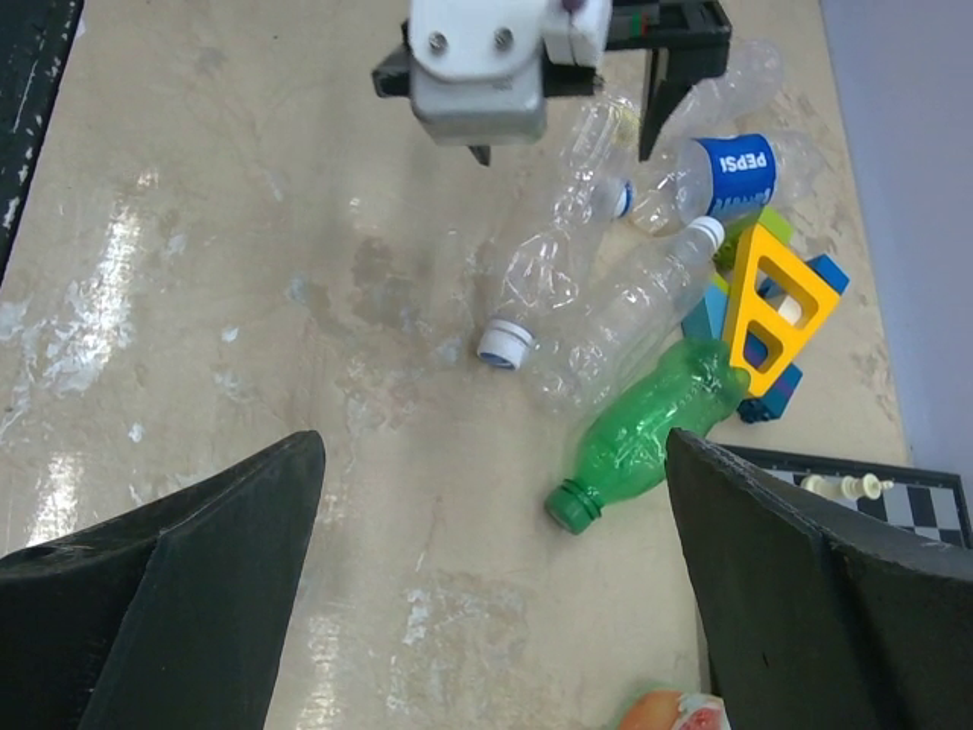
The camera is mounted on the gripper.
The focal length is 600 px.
If you walked around to the far side and faced the camera, would the white bottle cap @ (505, 349) be on your left or right relative to the green bottle @ (694, 388)?
right

Seen from the camera, in which direction would pushing the green bottle @ (694, 388) sideways never bring it nearer to the white bottle cap @ (505, 349): right or left?
right

